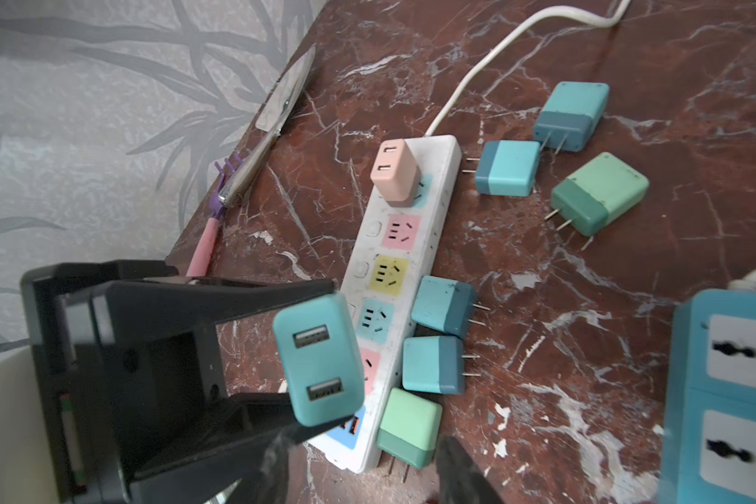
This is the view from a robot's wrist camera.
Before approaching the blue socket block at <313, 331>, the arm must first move 1 in to the left and 1 in up.
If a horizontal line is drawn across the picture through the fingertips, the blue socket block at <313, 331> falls above it.
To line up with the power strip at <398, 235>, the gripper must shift right.
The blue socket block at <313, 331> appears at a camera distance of 4 in.
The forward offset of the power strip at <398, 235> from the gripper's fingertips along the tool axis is 9 in.
